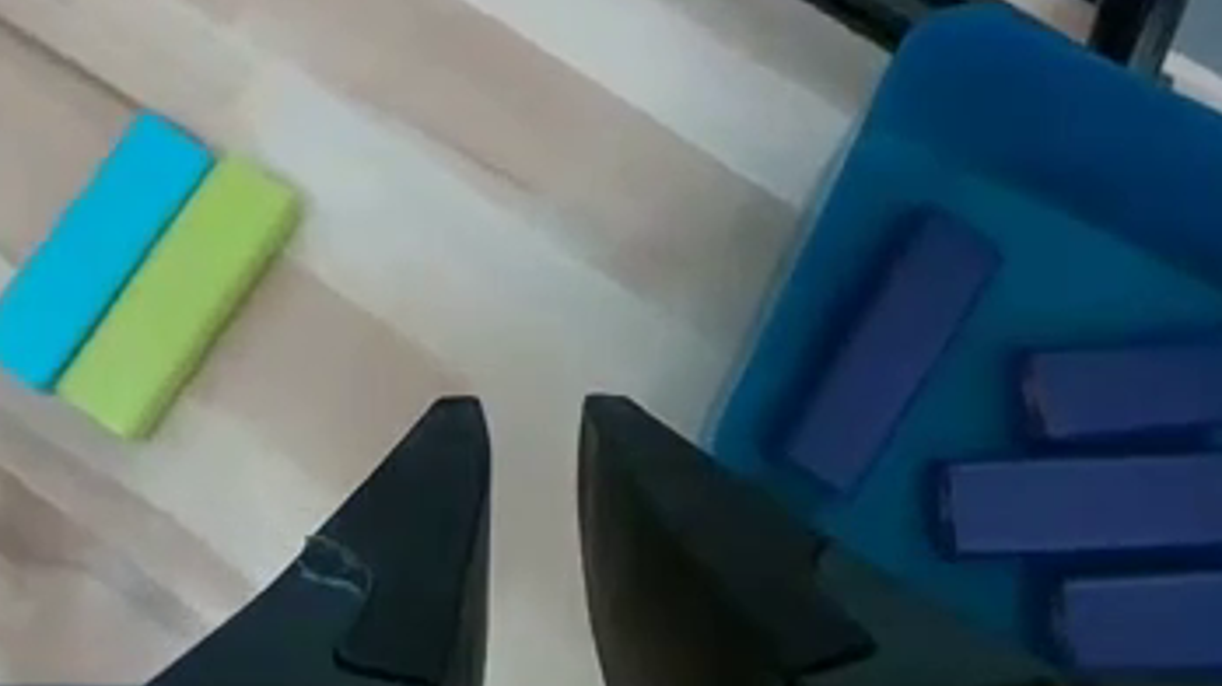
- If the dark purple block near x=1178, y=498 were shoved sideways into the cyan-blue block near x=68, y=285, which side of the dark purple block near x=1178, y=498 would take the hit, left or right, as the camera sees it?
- Left.
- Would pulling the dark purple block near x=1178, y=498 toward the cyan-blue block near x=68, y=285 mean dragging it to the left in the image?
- Yes.
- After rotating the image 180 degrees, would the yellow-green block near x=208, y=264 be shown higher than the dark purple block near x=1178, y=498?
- No.
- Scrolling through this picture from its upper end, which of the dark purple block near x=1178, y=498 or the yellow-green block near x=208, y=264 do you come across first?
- The yellow-green block.
